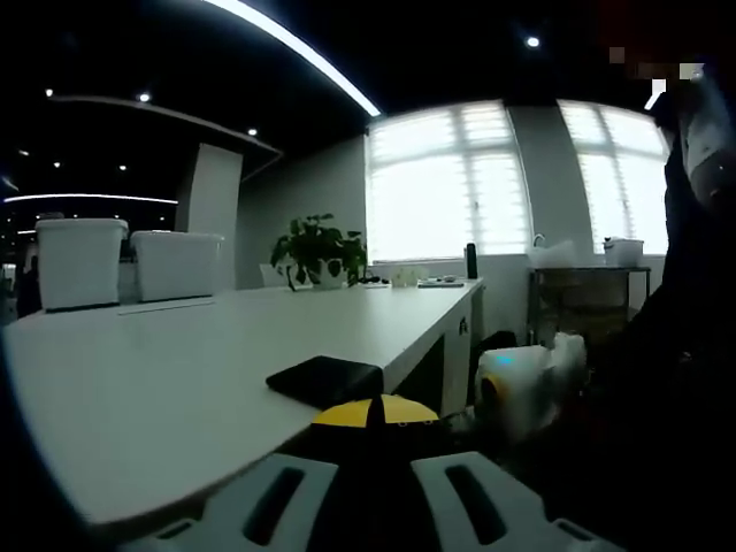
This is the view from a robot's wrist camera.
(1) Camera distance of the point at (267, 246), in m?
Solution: 3.48
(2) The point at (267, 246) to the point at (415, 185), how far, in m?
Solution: 2.41
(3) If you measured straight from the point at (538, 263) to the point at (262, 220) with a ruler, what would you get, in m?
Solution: 3.75
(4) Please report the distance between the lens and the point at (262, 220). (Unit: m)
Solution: 3.54
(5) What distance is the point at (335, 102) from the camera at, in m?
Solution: 2.54
